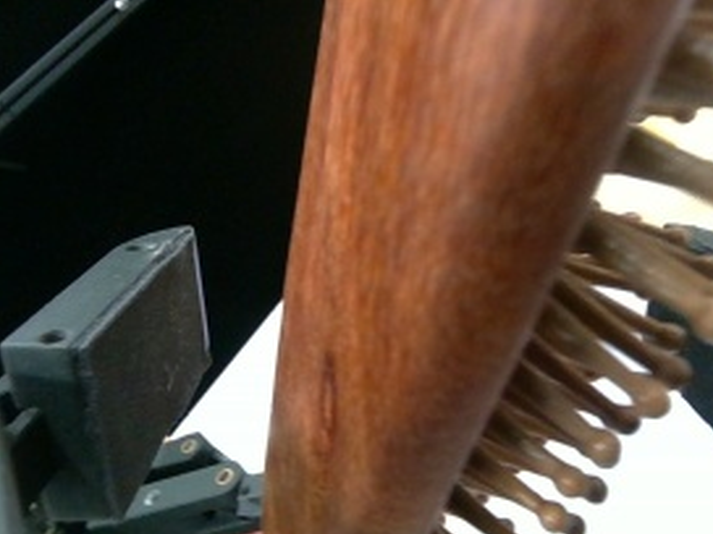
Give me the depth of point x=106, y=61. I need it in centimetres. Along the camera's viewing axis, point x=106, y=61 is 107.4 cm out.
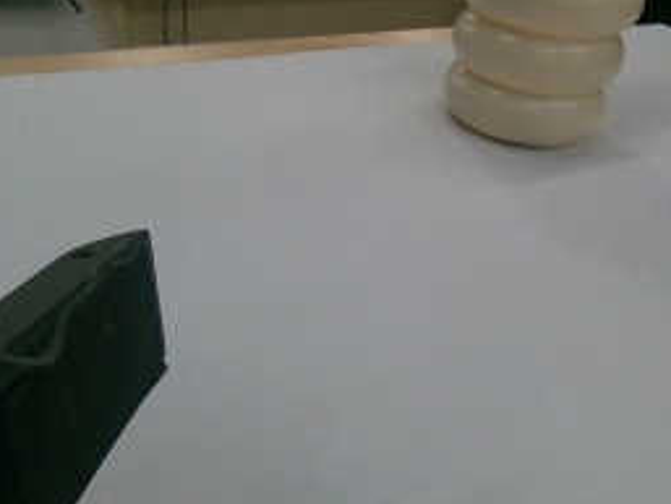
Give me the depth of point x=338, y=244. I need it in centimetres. Along the camera's viewing axis, point x=338, y=244 is 24.9 cm out.
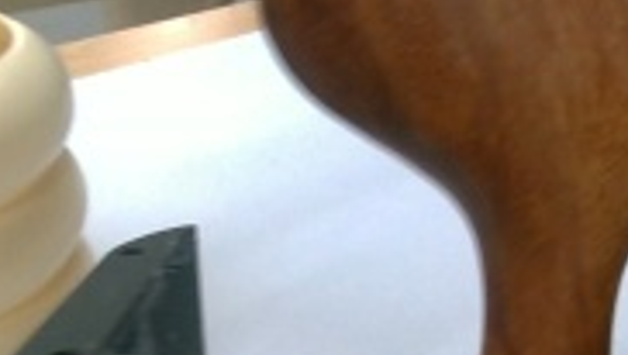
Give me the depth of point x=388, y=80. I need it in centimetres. Along the camera's viewing axis, point x=388, y=80 is 9.1 cm out.
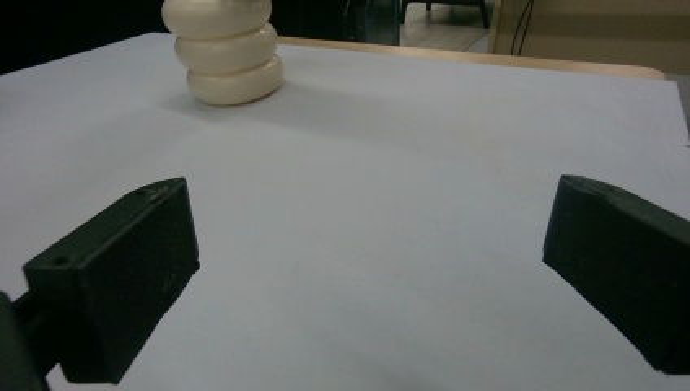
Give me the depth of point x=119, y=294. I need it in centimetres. Along the camera's viewing axis, point x=119, y=294 is 6.4 cm out.
